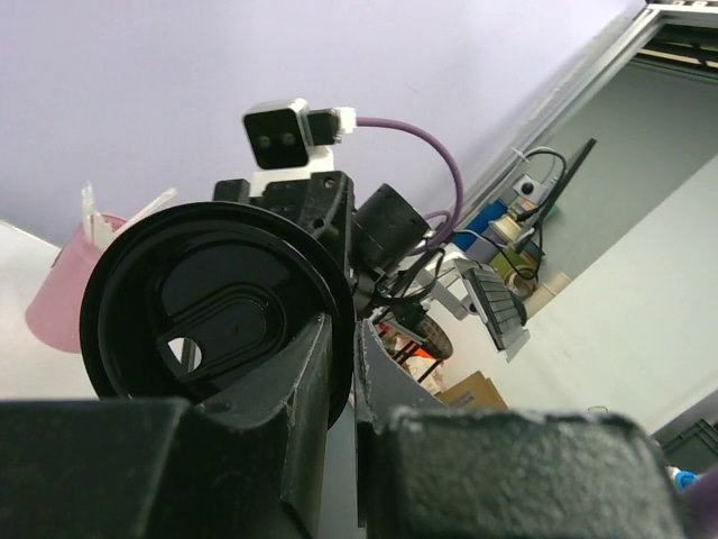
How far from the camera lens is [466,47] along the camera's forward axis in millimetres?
752

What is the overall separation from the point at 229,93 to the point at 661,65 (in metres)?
3.295

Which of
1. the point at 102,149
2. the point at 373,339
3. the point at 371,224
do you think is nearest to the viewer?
the point at 373,339

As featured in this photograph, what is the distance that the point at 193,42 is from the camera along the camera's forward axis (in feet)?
2.115

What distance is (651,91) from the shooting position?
9.342 ft

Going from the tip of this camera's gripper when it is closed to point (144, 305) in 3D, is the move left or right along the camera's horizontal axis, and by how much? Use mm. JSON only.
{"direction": "left", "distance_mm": 69}

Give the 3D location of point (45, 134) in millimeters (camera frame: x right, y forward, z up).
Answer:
(-470, 658, 212)

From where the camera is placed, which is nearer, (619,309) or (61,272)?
(61,272)

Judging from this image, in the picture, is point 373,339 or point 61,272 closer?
point 373,339

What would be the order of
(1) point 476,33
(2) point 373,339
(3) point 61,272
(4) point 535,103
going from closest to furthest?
(2) point 373,339, (3) point 61,272, (1) point 476,33, (4) point 535,103

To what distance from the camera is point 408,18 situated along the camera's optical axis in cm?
70.7

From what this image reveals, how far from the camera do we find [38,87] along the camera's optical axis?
2.052 ft

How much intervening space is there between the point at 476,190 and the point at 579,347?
1966 millimetres

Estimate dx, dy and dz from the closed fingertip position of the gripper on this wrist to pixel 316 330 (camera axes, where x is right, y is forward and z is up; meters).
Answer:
(-0.006, -0.024, 0.001)

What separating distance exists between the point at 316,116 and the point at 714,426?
8.151 feet

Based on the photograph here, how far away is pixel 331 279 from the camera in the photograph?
0.143 metres

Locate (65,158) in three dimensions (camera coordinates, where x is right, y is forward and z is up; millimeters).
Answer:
(-455, 682, 181)

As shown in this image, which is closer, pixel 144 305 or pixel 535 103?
pixel 144 305

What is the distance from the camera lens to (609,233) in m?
2.649

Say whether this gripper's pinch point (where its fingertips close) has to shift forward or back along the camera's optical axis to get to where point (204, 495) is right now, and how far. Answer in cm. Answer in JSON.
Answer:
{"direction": "back", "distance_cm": 11.0}

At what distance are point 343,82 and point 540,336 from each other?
92.26 inches

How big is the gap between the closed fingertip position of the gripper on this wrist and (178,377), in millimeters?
64

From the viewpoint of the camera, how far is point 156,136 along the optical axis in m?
0.697

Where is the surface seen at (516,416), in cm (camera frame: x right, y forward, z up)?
(1.2, 3.3, -1.1)

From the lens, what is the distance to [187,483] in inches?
1.42

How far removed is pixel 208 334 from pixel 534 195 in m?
0.849

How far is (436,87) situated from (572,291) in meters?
2.240
